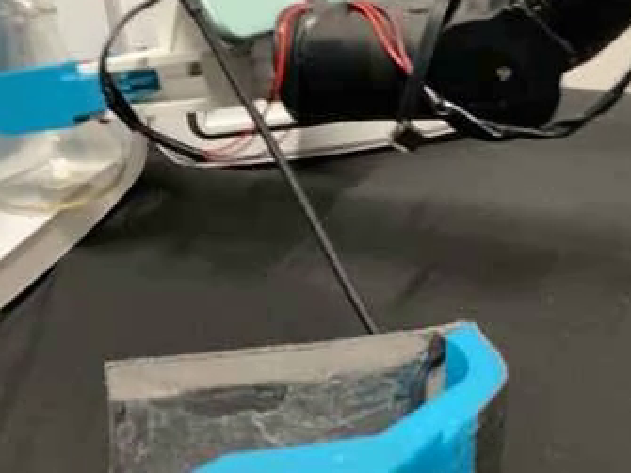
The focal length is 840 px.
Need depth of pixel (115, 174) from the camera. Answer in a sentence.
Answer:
The depth of pixel (115, 174) is 566 millimeters.
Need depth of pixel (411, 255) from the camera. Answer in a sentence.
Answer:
The depth of pixel (411, 255) is 479 millimeters.
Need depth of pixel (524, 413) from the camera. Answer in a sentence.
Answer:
The depth of pixel (524, 413) is 349 millimeters.
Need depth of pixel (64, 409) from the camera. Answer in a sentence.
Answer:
The depth of pixel (64, 409) is 376 millimeters.
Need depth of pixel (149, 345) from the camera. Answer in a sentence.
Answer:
The depth of pixel (149, 345) is 417 millimeters.
